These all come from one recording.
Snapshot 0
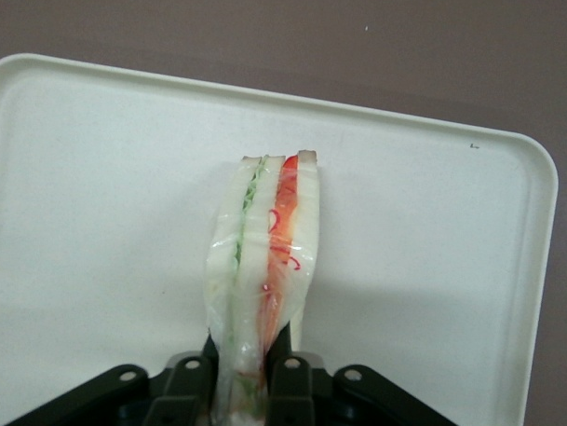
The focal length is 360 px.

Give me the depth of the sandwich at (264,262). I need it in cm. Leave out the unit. 14.2
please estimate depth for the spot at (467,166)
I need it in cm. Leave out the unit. 24.6
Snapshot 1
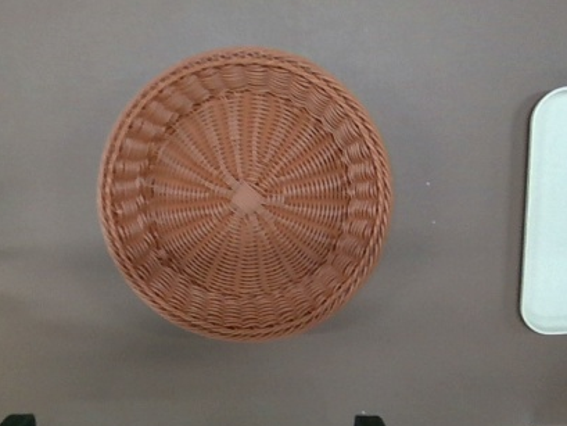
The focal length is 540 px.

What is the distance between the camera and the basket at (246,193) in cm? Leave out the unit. 57.3
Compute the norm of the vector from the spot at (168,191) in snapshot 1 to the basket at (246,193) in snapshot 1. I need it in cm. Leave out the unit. 8.4
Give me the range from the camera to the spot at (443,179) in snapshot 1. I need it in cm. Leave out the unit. 59.4
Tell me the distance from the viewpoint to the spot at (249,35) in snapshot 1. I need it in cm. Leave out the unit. 56.8
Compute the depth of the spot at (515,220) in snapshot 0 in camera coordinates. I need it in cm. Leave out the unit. 24.7
